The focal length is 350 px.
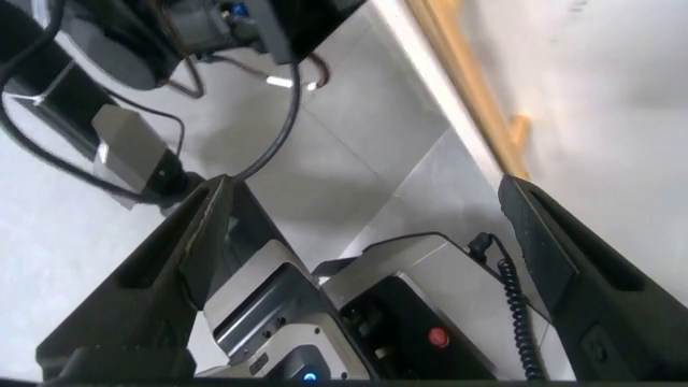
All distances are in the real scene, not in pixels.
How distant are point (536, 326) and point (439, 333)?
0.167 meters

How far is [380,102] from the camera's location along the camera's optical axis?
0.795m

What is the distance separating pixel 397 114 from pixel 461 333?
1.600ft

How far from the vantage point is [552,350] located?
0.584 metres

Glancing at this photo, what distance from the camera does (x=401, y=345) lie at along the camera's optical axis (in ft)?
2.191

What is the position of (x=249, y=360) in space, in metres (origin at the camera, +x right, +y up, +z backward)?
(-0.138, -0.253, -0.530)

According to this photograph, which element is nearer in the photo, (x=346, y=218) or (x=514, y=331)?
(x=514, y=331)

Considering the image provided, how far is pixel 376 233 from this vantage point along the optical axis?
920 millimetres

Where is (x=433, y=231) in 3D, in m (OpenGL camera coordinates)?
(0.210, -0.091, -0.813)

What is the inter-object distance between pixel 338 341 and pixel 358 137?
450mm

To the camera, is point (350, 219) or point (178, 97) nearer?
point (178, 97)

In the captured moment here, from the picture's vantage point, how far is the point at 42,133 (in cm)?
57.1

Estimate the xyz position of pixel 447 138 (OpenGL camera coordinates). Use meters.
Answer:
(0.272, 0.139, -0.914)

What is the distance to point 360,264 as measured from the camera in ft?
2.421

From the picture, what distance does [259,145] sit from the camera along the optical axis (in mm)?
720

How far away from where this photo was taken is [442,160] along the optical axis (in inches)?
34.79

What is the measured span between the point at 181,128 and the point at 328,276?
418 millimetres

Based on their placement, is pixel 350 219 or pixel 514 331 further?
pixel 350 219

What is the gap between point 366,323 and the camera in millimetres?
692

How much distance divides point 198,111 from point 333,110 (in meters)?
0.269

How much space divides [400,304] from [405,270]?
0.075m
